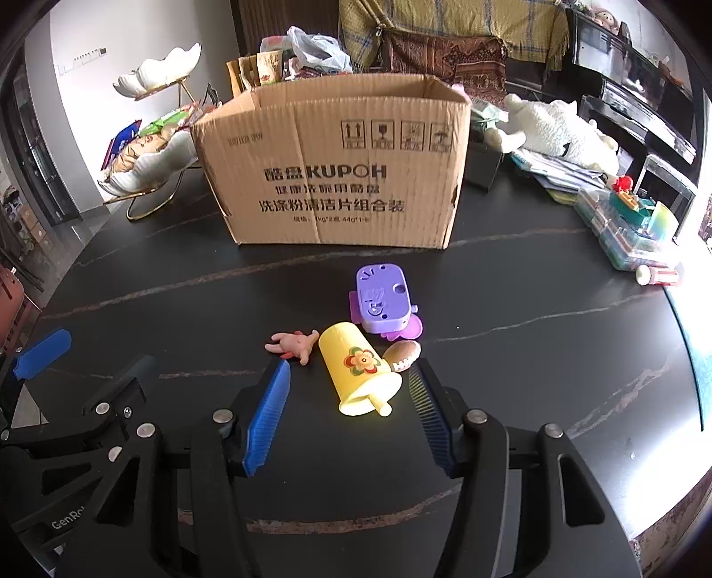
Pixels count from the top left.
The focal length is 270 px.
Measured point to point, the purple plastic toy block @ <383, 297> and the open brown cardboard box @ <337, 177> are 0.11 m apart.
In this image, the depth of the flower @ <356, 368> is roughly 0.16 m.
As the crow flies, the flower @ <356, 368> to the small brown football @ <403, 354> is 0.04 m.
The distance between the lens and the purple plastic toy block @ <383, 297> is 0.21 m.
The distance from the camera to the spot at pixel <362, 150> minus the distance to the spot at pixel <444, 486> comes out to 0.05 m.
